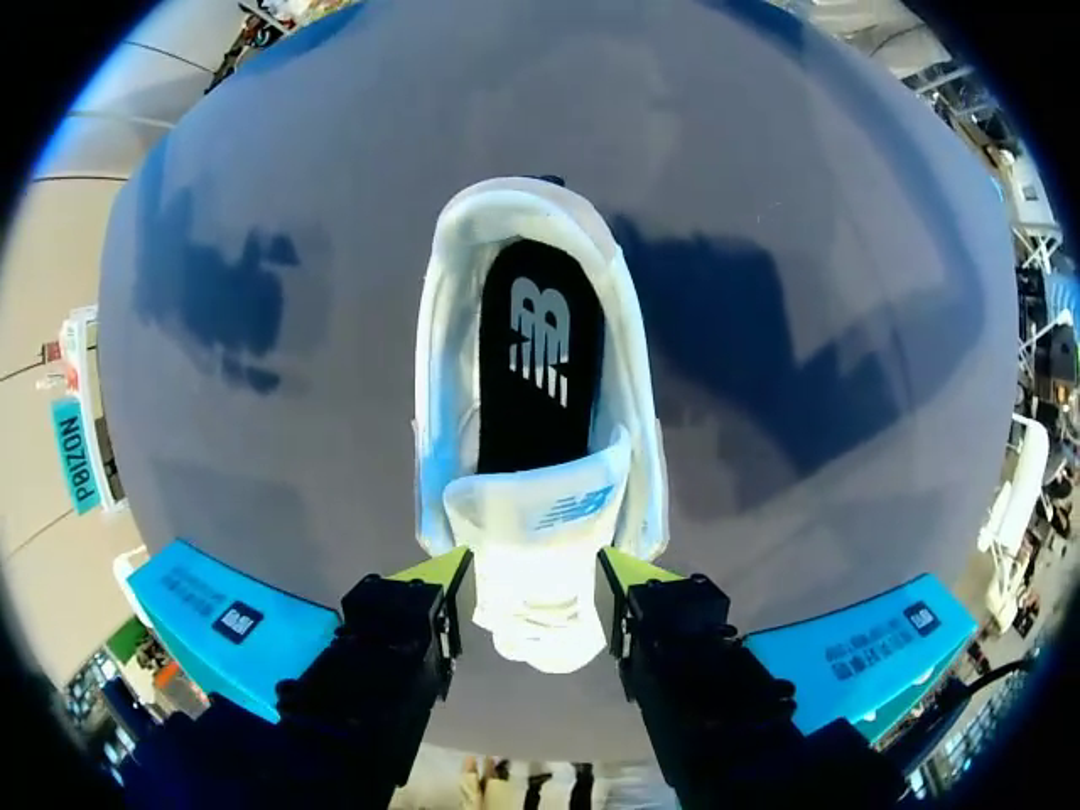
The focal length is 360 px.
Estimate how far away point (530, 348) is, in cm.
16.6
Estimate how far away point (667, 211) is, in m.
0.18
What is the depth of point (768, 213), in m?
0.17
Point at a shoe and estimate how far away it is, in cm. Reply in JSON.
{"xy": [537, 431], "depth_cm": 17.6}
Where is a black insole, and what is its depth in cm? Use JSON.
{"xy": [542, 316], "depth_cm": 16.0}
